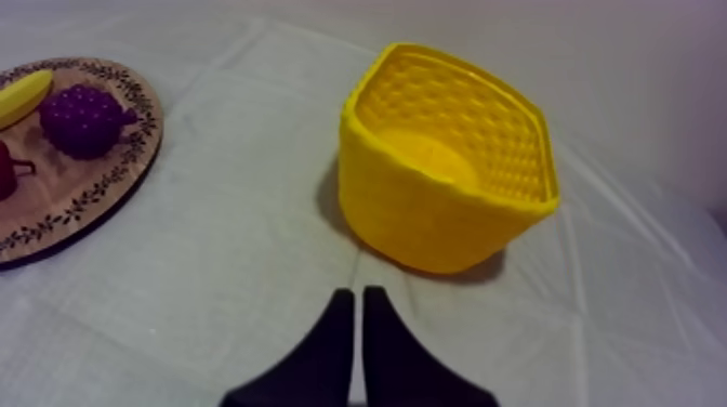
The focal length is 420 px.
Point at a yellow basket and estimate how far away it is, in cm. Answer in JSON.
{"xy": [448, 183], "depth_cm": 26.7}
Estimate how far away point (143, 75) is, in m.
0.415
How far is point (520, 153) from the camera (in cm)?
41.3
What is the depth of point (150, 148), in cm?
33.3
